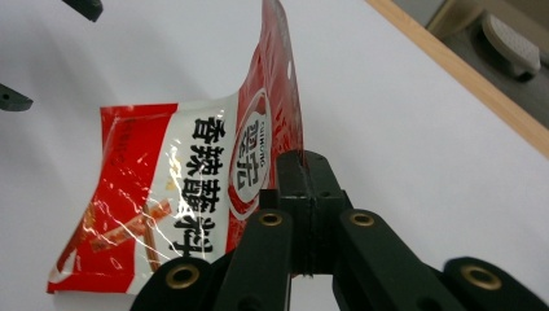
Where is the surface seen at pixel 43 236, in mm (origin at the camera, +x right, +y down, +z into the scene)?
(-158, 56, 191)

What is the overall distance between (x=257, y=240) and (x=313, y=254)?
25mm

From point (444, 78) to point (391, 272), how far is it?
394 mm

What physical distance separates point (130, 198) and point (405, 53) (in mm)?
373

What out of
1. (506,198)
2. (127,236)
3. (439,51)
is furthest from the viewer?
(439,51)

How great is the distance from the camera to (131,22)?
1.018 ft

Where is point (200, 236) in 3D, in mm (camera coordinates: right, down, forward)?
(-52, 58, 199)

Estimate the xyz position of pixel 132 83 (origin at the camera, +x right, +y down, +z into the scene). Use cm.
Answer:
(-13.6, -6.9, 27.0)

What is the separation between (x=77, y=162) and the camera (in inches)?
8.70

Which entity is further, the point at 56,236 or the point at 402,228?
the point at 402,228

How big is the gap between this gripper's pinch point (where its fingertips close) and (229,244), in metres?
0.111

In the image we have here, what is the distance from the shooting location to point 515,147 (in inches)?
12.86

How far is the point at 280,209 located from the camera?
0.267 ft

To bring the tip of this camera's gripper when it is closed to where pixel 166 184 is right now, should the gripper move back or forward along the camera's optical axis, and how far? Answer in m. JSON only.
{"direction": "forward", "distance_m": 0.094}

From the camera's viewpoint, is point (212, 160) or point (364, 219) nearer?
point (364, 219)

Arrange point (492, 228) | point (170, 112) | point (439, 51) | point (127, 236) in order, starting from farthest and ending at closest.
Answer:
point (439, 51) → point (492, 228) → point (170, 112) → point (127, 236)

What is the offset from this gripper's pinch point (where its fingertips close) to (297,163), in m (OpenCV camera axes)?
(0.000, -0.003, -0.003)

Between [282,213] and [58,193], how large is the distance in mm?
209

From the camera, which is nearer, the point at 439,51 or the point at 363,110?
the point at 363,110

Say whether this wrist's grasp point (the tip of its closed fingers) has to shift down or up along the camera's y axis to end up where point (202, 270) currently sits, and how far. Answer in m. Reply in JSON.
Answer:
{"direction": "down", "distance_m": 0.017}

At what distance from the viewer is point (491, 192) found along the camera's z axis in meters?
0.285

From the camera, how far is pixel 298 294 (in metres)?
0.202

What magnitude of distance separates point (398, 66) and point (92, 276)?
1.252 ft

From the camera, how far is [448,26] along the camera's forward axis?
143.4 cm

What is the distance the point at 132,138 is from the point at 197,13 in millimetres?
198

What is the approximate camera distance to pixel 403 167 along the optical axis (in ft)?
0.919

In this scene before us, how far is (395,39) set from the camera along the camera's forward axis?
1.284 ft
